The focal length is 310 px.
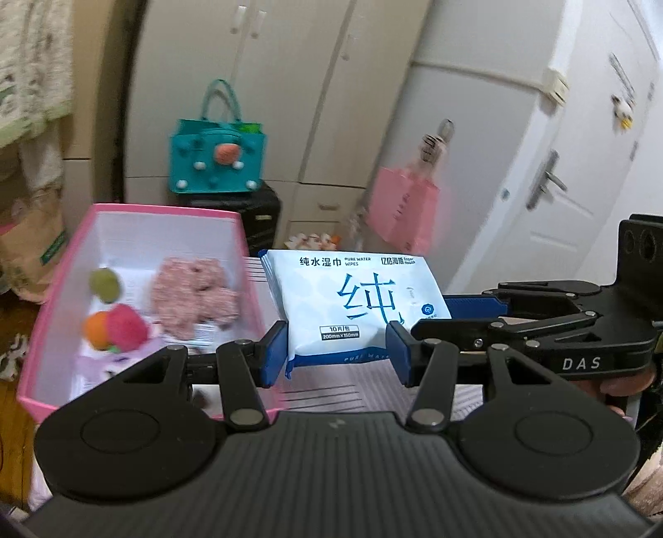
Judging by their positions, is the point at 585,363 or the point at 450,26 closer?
the point at 585,363

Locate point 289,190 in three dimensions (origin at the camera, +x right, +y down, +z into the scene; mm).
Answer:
(-188, -273, 1272)

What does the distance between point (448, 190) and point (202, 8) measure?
104.1cm

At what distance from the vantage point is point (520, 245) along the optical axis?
0.995 meters

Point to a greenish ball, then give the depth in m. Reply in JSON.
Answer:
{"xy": [105, 284], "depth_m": 0.313}

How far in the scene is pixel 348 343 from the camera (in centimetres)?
16.3

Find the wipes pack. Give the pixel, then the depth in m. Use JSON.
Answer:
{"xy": [352, 306], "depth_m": 0.177}

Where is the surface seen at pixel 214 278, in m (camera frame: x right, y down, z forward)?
(-0.140, 0.027, 0.342)

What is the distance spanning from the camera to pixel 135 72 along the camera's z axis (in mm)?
705

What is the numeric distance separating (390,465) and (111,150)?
1448 mm

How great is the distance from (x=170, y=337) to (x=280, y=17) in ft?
3.401

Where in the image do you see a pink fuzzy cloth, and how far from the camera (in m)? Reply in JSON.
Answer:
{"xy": [191, 294], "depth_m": 0.309}

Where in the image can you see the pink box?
[233,238]

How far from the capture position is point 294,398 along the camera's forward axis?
12.54 inches

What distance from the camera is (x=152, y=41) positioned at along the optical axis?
671 mm

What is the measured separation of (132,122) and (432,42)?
1.205 m

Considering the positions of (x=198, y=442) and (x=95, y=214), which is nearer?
(x=198, y=442)

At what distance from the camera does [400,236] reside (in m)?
1.111

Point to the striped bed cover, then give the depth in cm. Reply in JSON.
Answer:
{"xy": [327, 393], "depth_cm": 33.9}

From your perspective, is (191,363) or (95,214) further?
(95,214)

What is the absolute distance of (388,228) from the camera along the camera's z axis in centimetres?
118.5

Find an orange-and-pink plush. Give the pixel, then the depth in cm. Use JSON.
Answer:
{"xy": [118, 331], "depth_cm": 25.0}

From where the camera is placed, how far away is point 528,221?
36.80 inches
